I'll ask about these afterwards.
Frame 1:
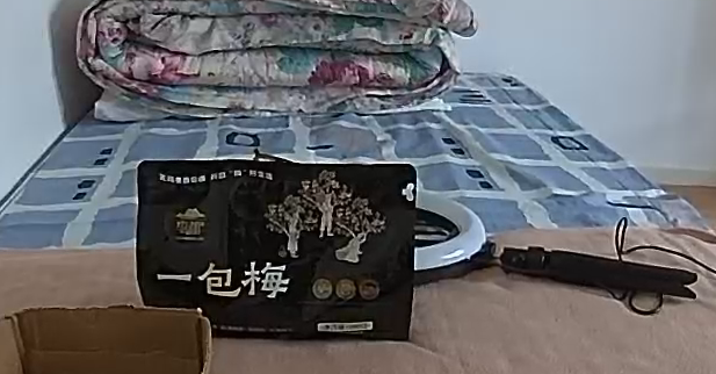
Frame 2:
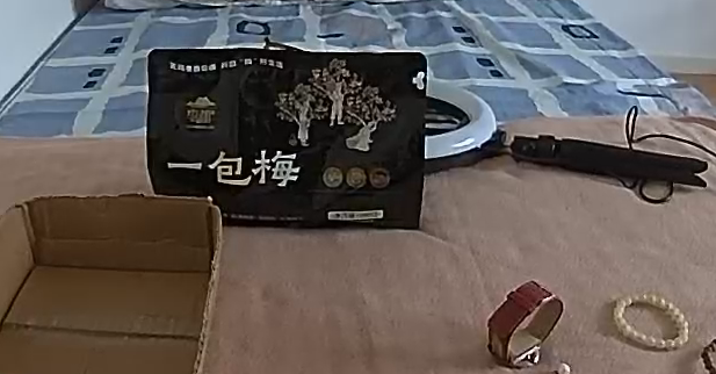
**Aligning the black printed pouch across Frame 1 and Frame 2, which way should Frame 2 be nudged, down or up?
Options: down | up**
down

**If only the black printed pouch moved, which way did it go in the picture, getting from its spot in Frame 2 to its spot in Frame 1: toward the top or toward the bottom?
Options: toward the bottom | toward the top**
toward the bottom

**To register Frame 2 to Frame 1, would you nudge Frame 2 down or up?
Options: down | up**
down

